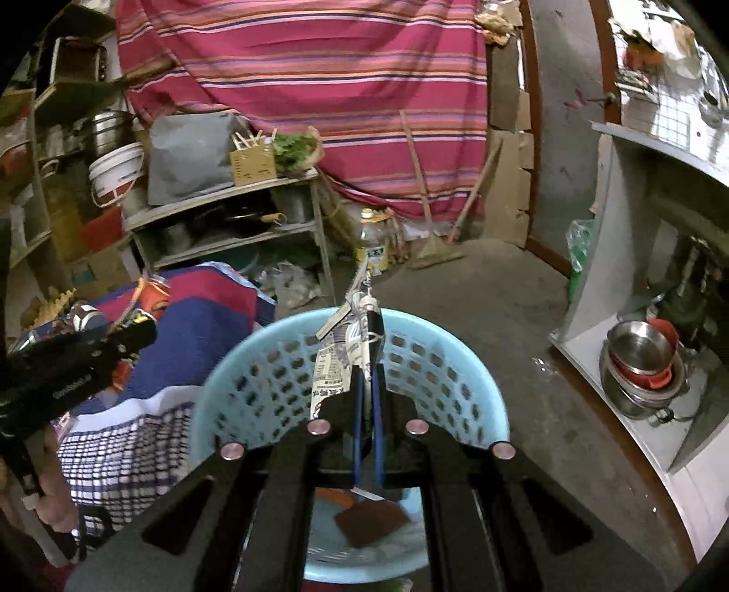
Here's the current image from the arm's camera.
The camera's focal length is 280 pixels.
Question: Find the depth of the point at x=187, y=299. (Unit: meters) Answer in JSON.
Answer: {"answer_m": 0.347}

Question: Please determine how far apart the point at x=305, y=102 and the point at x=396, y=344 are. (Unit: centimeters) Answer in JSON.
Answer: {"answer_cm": 121.4}

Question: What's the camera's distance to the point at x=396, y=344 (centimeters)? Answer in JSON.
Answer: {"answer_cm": 29.3}

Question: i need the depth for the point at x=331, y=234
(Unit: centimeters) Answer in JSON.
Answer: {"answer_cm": 128.3}

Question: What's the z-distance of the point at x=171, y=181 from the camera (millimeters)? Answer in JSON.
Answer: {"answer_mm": 849}

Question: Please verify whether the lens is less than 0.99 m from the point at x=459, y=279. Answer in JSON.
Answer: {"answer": false}

